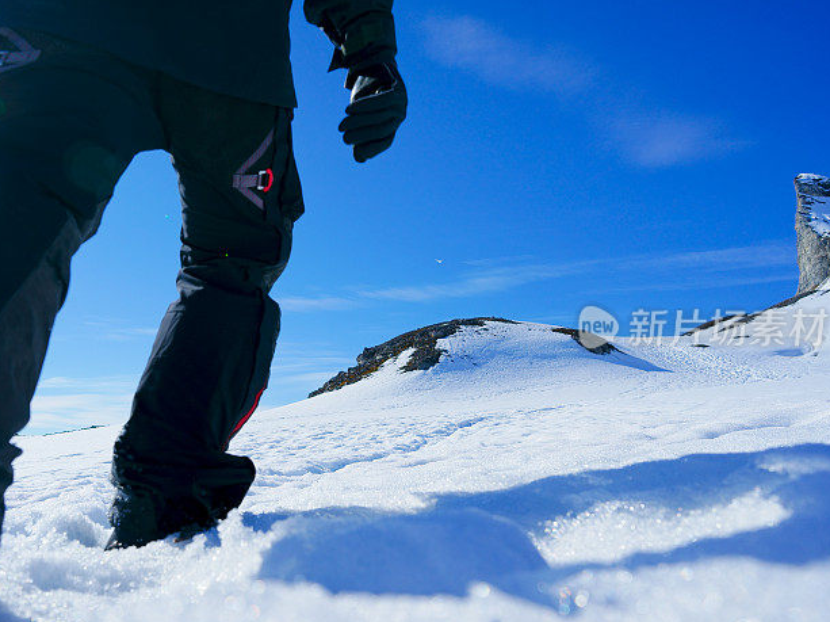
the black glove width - 0.12 metres
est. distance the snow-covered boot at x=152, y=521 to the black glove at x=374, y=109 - 0.89 metres
